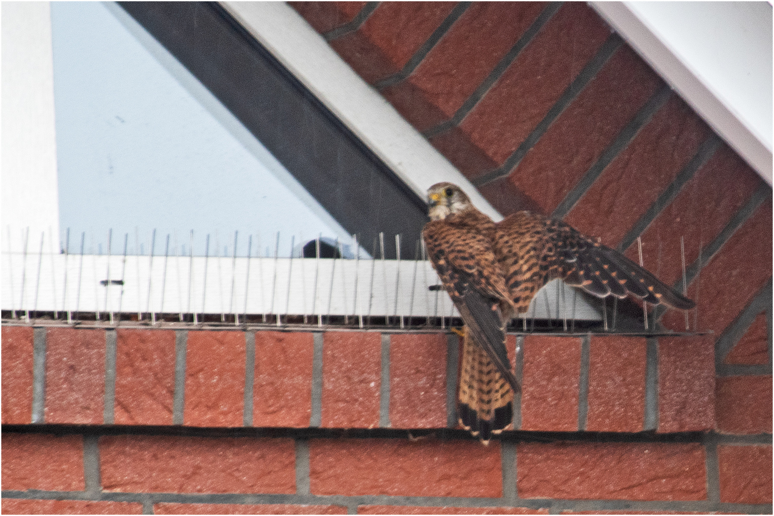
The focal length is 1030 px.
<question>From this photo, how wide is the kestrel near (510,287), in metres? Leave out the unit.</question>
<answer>0.336</answer>
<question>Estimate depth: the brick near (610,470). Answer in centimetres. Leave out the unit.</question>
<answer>128.4</answer>
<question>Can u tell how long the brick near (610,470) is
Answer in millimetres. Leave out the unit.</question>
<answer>235</answer>
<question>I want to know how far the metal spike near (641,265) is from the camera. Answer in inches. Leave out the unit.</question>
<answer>51.2</answer>
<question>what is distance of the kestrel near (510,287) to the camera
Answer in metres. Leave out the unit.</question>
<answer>1.221</answer>
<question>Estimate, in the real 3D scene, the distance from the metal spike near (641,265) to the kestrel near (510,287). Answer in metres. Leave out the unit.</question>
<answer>0.195</answer>
